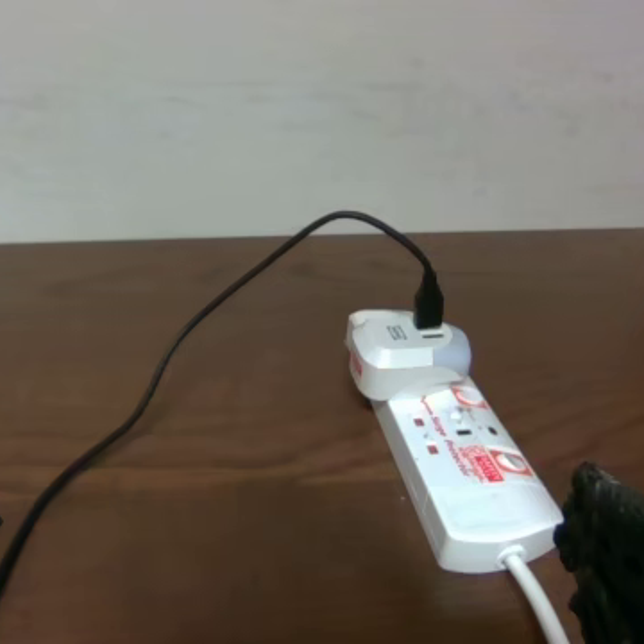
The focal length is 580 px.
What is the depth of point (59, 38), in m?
0.51
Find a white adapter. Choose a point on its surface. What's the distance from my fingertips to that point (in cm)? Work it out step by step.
Where the fingertips would meet: pixel (256, 532), depth ≈ 9.5 cm
White adapter: pixel (483, 501), depth ≈ 28.2 cm
Ahead = object depth - fingertip depth = 28.2 - 9.5 = 18.7 cm
Right of the fingertips ≈ 11.0 cm
Down from the fingertips ≈ 5.4 cm
Total distance = √(ahead² + right² + down²) = √(18.7² + 11.0² + 5.4²) = 22.4 cm
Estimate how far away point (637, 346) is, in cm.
45.0
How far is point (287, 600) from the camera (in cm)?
26.5
